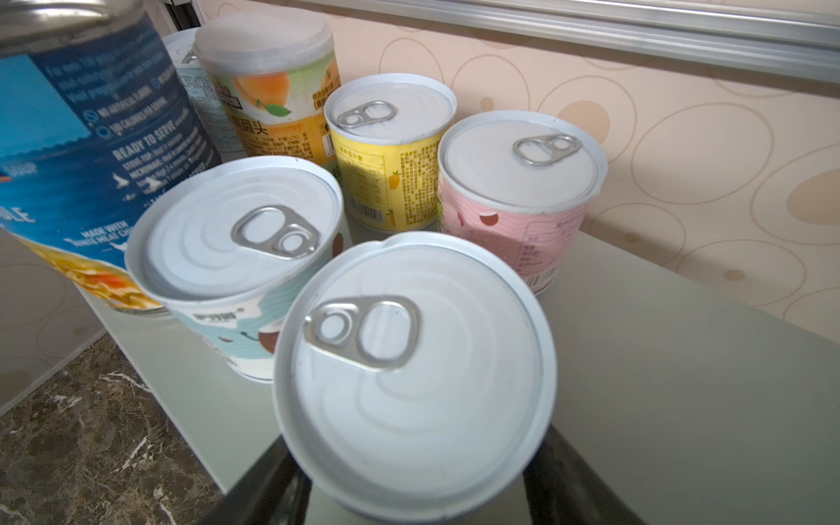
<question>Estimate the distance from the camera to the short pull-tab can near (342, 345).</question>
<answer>3.1 in.</answer>
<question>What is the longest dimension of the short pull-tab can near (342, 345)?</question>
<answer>1.2 in.</answer>
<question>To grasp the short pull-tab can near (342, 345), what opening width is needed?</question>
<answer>0.8 in.</answer>
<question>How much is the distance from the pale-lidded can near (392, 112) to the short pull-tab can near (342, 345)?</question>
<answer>5.1 in.</answer>
